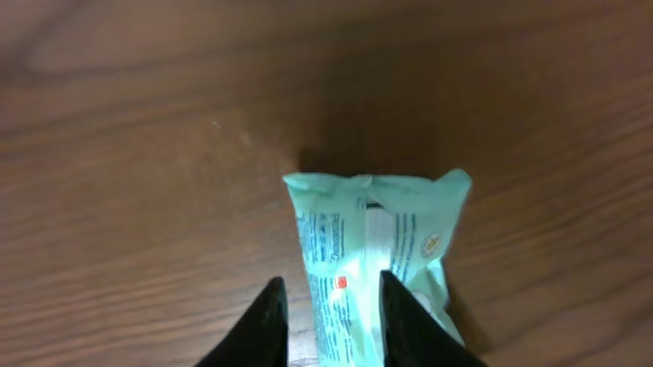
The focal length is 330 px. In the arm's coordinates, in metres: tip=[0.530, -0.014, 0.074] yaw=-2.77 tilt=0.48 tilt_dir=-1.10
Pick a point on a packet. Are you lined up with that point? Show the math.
Packet: pixel (371, 246)
Going straight down, the gripper lands at: (329, 268)
Gap right in the picture ≈ 0.018 m
Gap up in the picture ≈ 0.010 m
Picture right, in the arm's axes = (cos(yaw), sin(yaw)) = (cos(-2.77), sin(-2.77)) = (-0.932, -0.363)
Picture up, in the arm's axes = (-sin(yaw), cos(yaw)) = (0.363, -0.932)
Move = gap right · picture right + gap up · picture up = 0.018 · (-0.932, -0.363) + 0.010 · (0.363, -0.932) = (-0.013, -0.016) m
New position = tip + move = (0.530, -0.014) + (-0.013, -0.016) = (0.517, -0.030) m
Distance to move = √((-0.013)² + (-0.016)²) = 0.021 m
Lined up (within 0.02 m)? 0.021 ≥ 0.02, so no
